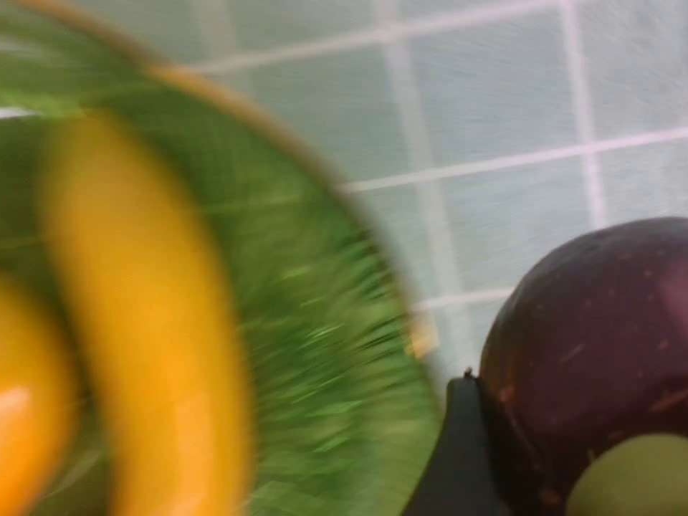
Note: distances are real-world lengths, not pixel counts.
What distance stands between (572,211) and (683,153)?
0.033 meters

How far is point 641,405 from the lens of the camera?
8.3cm

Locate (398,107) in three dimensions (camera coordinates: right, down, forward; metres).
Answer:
(0.015, -0.042, 0.180)

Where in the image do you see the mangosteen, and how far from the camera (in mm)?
(656, 323), 86 mm

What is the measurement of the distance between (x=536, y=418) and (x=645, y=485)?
20mm

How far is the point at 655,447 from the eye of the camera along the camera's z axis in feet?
0.247

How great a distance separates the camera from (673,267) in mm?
91

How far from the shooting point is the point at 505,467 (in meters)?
0.092

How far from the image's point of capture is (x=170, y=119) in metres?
0.159

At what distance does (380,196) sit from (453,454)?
0.111 meters

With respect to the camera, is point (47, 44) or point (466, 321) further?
point (466, 321)

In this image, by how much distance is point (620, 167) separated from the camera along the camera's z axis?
0.175 metres

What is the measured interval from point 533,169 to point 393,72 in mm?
47

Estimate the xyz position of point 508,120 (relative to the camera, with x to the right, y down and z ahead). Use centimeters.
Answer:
(4.5, -3.8, 17.6)

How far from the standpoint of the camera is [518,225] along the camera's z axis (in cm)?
18.4

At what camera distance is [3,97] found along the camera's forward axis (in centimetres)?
16.2
